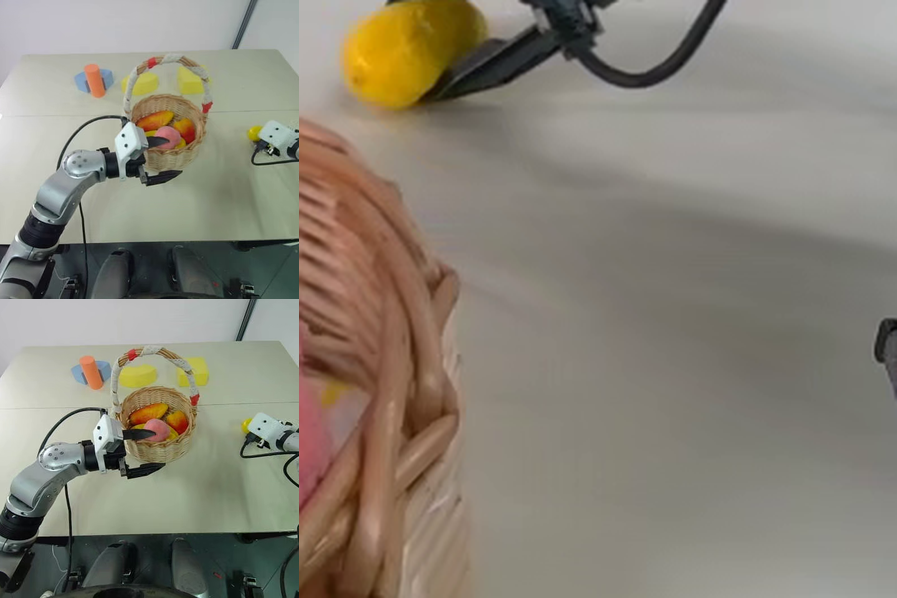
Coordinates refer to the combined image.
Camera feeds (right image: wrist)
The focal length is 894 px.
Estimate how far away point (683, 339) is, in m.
0.290
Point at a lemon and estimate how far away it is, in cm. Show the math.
Position in the image: (399, 52)
Opposite edges: (373, 11), (439, 77)
Size in pixels = √((439 - 373)² + (77 - 11)²) = 93 px
Physical size ≈ 4.2 cm
Distance = focal length × physical size / size in pixels = 894 × 4.2 / 93 = 40.4 cm
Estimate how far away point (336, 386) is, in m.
0.214
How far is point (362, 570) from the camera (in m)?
0.115
